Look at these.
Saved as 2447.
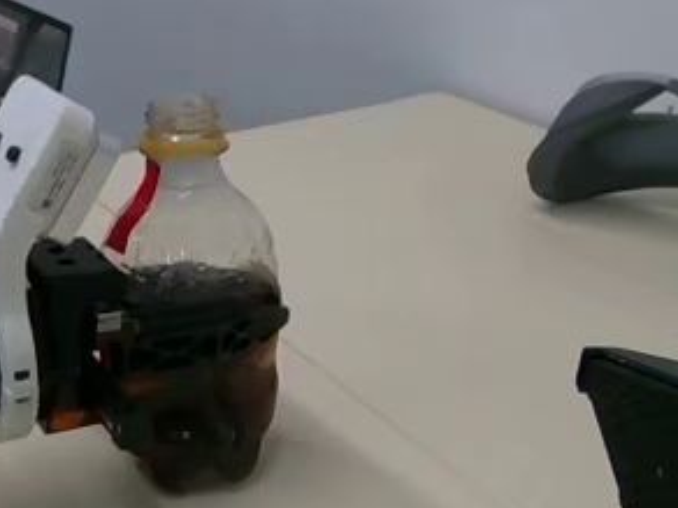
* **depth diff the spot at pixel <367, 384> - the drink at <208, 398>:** 10 centimetres
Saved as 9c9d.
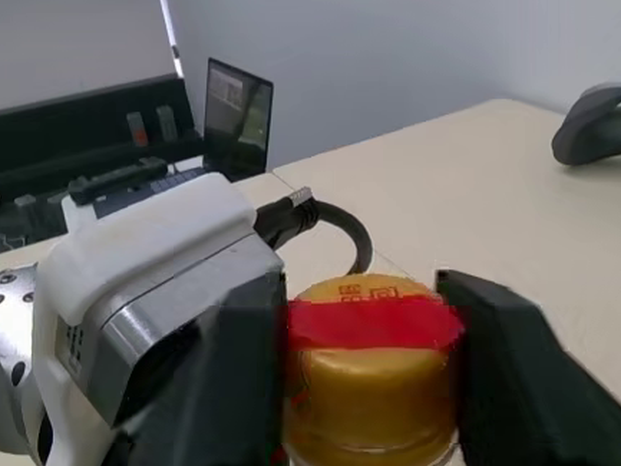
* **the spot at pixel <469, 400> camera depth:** 9 centimetres
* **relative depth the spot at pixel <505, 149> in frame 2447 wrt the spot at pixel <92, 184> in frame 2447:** 46 centimetres
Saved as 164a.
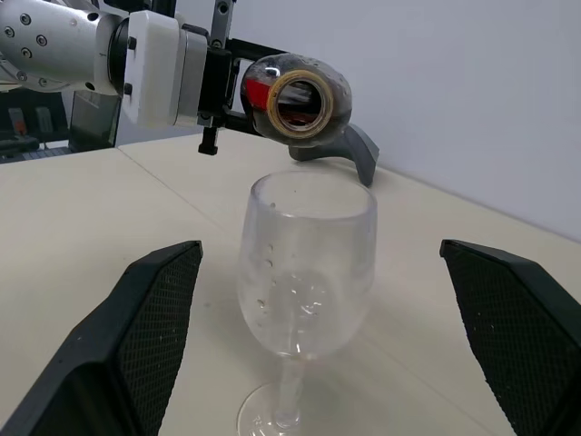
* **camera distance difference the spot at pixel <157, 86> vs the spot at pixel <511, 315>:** 10 centimetres
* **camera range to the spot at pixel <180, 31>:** 17 centimetres
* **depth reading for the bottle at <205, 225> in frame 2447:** 32 centimetres
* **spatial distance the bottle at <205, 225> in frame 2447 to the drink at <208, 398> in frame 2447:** 6 centimetres
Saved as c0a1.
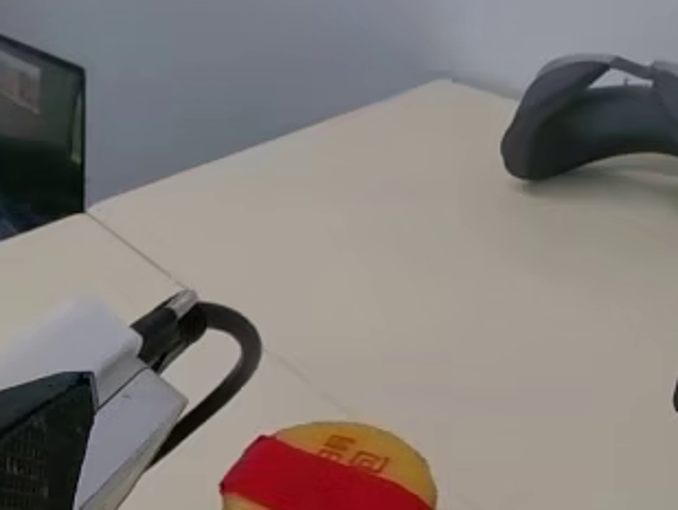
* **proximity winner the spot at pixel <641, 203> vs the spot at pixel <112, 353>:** The spot at pixel <112, 353>
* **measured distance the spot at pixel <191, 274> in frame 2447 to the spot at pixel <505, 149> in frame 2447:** 47 centimetres
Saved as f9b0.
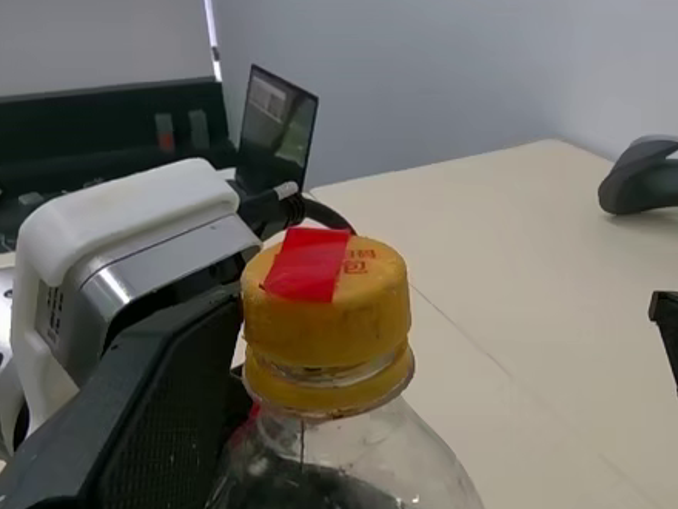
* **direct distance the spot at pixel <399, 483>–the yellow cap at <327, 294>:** 4 centimetres
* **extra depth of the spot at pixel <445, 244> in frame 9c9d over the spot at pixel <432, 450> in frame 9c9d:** 41 centimetres
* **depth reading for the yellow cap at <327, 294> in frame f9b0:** 9 centimetres
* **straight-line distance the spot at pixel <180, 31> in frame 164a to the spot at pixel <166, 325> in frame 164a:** 15 centimetres
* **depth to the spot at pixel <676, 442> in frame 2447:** 9 centimetres
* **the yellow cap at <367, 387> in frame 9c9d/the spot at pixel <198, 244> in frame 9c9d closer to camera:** The yellow cap at <367, 387> in frame 9c9d
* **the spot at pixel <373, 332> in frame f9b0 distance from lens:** 9 centimetres
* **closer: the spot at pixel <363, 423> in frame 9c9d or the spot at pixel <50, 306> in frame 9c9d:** The spot at pixel <363, 423> in frame 9c9d
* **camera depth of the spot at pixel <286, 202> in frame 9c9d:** 15 centimetres
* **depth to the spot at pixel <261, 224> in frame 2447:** 34 centimetres
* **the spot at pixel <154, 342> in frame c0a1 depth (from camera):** 17 centimetres
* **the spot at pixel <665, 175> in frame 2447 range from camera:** 59 centimetres
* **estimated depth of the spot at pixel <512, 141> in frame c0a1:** 60 centimetres
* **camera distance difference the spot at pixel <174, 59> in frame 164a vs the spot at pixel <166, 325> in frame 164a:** 10 centimetres
